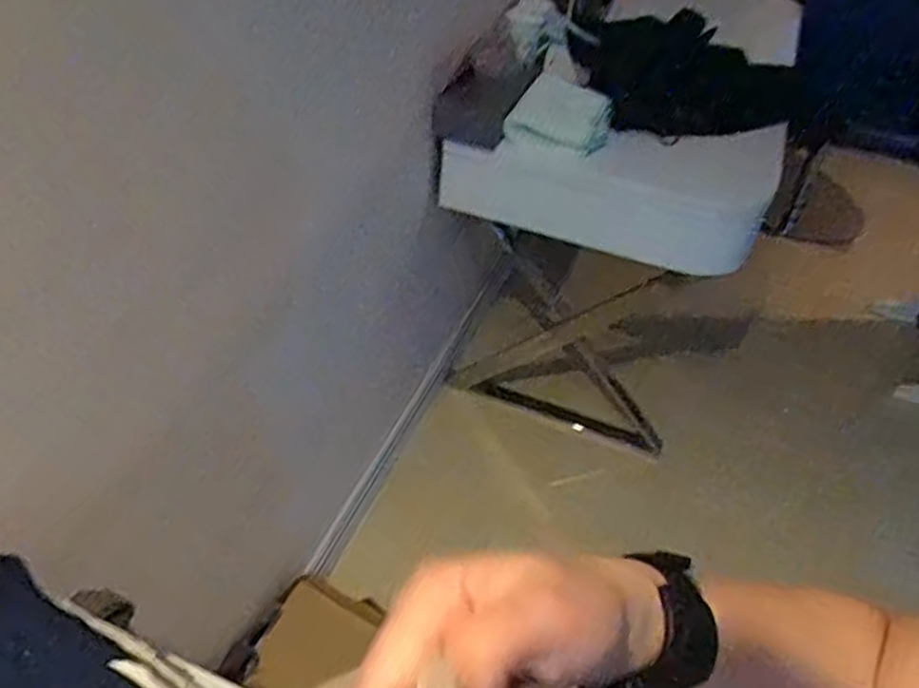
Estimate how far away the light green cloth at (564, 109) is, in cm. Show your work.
Endpoints: (506, 115), (608, 136)
Real size: about 19.5 cm
Apparent size = sqrt((608 - 506)^2 + (136 - 115)^2) = 104 px
Focal length: about 750 px
Depth = focal length * real size / apparent size = 750 * 19.5 / 104 = 140.6 cm
